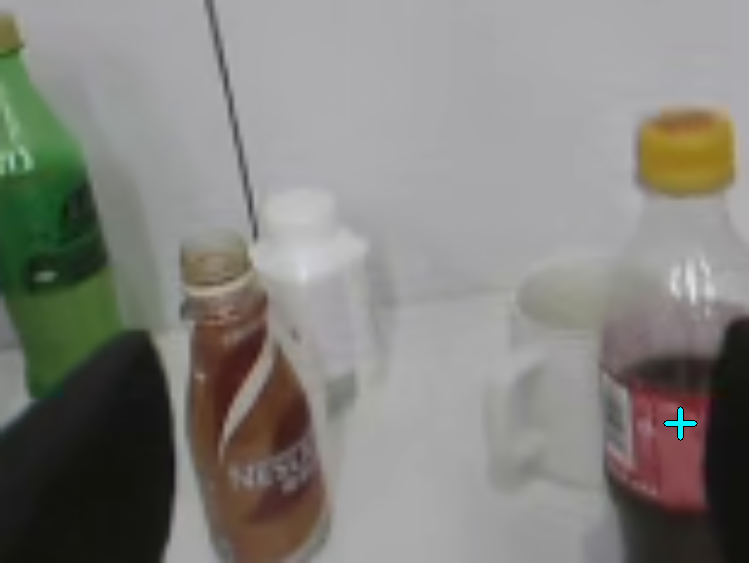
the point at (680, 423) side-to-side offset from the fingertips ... 0.08 m right
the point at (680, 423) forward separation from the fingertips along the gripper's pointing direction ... 0.19 m
